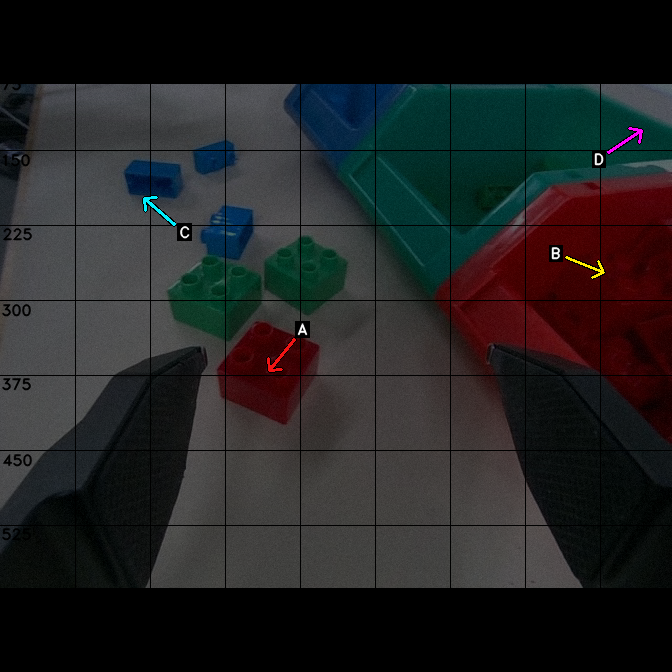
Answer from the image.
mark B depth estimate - 7.4 inches
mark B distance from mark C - 10.8 inches
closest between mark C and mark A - Mark A
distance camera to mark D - 10.2 inches
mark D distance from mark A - 11.0 inches
